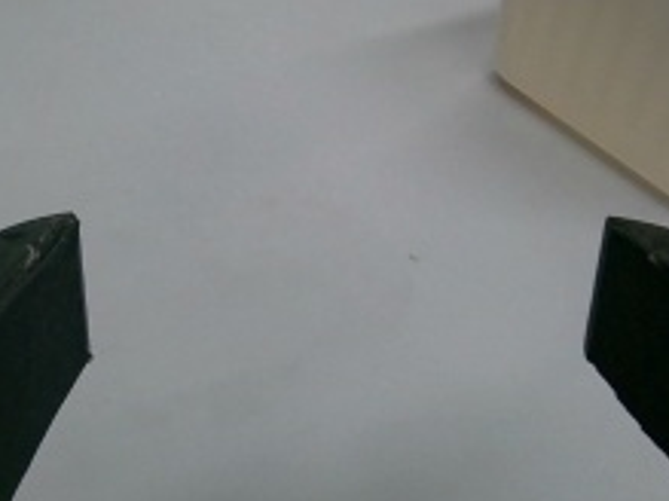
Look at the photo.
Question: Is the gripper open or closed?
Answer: The gripper is open.

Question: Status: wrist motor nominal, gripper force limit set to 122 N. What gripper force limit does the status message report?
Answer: The reported gripper force limit is 122 N.

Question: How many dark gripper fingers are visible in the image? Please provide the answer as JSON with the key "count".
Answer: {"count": 2}

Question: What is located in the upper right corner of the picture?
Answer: A cream, box-like object

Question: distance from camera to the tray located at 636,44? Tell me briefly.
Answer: Along the camera's viewing axis, the tray located at 636,44 is 24.6 cm out.

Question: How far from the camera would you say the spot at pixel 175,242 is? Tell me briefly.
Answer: The camera is separated from the spot at pixel 175,242 by 24.1 cm.

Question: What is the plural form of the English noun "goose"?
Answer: The plural form of "goose" is "geese".

